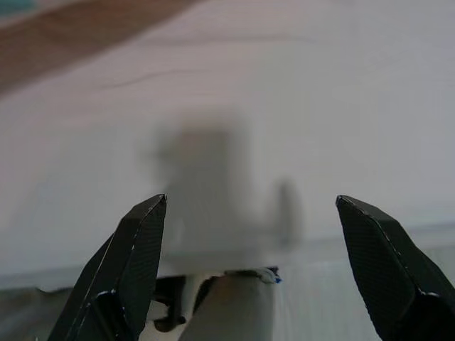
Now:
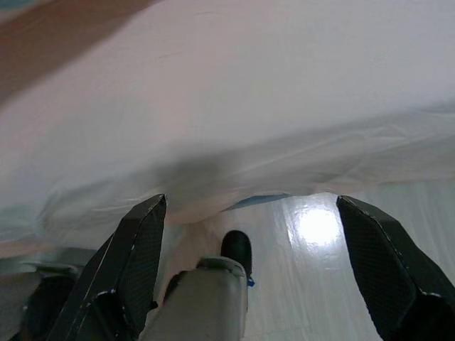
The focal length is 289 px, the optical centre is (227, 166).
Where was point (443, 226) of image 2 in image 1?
hidden
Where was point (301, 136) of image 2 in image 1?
hidden
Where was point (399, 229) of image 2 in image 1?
on the gripper
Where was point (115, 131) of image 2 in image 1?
hidden
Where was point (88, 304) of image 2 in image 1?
on the gripper
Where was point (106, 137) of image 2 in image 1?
hidden
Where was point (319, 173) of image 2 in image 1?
hidden
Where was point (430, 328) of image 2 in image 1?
on the gripper
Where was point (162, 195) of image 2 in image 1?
on the gripper
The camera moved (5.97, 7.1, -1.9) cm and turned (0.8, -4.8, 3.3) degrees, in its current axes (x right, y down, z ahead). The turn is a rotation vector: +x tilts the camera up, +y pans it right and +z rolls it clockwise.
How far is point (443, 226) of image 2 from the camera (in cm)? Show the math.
In image 1: hidden, so can't triangulate
Depth ≈ 62.4 cm
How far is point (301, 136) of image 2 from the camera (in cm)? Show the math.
In image 1: hidden, so can't triangulate
Depth ≈ 23.7 cm
